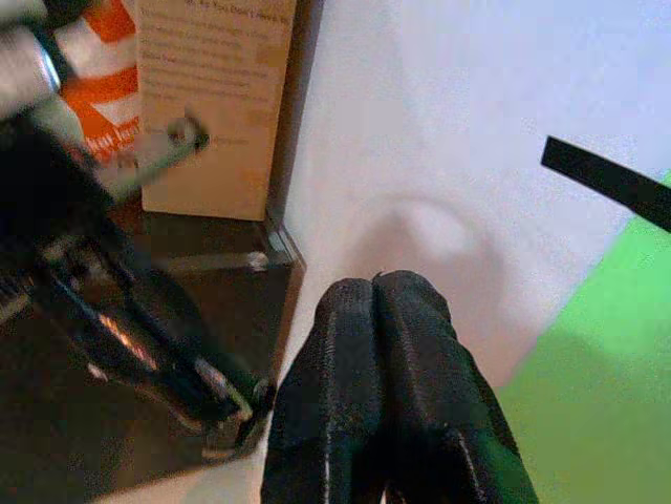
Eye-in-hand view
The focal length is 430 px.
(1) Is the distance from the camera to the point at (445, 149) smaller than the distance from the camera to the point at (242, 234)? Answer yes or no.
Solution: yes
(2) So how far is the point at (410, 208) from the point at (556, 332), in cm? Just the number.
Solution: 17.0
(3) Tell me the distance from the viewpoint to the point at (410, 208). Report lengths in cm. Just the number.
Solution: 38.3
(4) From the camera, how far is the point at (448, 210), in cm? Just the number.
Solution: 33.8
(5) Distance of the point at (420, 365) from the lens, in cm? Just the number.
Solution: 6.2
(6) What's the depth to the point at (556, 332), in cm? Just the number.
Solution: 25.2
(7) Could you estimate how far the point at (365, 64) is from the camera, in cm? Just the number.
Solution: 44.3
